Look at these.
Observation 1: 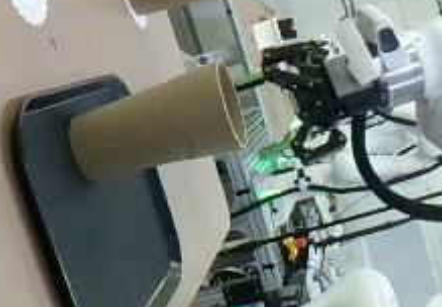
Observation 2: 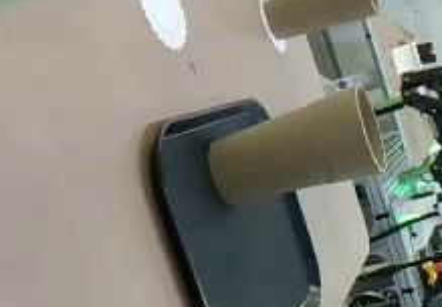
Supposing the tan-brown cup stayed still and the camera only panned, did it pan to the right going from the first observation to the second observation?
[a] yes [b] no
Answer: [b]
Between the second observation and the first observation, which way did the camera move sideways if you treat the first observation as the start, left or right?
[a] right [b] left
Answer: [b]
